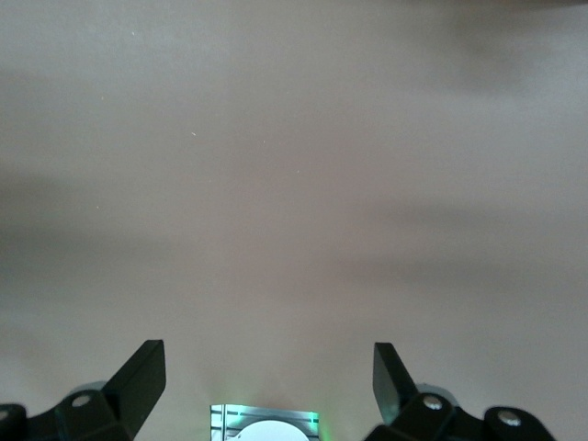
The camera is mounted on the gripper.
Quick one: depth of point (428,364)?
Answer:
60.2 cm
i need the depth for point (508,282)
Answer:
55.1 cm
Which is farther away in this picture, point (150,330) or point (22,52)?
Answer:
point (150,330)
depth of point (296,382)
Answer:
62.3 cm
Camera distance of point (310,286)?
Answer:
56.4 cm
